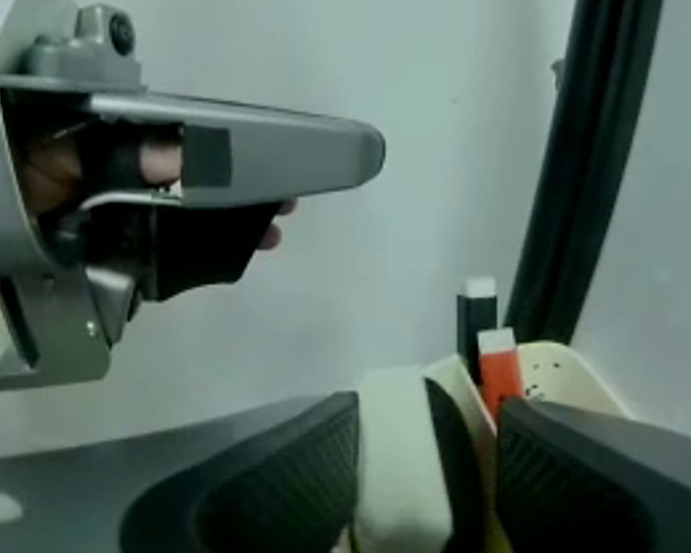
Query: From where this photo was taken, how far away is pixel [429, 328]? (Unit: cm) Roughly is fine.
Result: Somewhere near 65 cm.
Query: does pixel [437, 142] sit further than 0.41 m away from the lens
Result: yes
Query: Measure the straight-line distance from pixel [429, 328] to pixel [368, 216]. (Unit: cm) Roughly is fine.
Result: It's about 22 cm.
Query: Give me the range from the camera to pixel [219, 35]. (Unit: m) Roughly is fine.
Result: Somewhere near 0.43 m.
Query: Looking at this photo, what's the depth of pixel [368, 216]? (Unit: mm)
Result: Maybe 550 mm.
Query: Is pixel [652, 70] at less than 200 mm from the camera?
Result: yes
